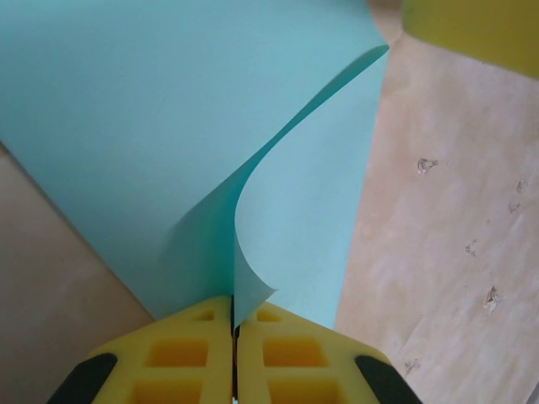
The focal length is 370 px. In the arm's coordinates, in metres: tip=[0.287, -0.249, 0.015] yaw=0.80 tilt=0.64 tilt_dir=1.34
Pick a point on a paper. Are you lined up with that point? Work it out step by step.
Paper: pixel (140, 80)
Spot straight below the gripper: (231, 313)
Error right in the picture ≈ -0.022 m
Error up in the picture ≈ 0.058 m
Picture right, in the arm's axes = (cos(yaw), sin(yaw)) = (cos(0.80), sin(0.80)) = (0.697, 0.717)
Picture up, in the arm's axes = (-sin(yaw), cos(yaw)) = (-0.717, 0.697)
Move = error right · picture right + error up · picture up = -0.022 · (0.697, 0.717) + 0.058 · (-0.717, 0.697) = (-0.057, 0.025) m
Goal = tip + move = (0.287, -0.249) + (-0.057, 0.025) = (0.230, -0.224) m
Distance to move = √((-0.057)² + 0.025²) = 0.062 m
Lined up (within 0.02 m)? 0.062 ≥ 0.02, so no
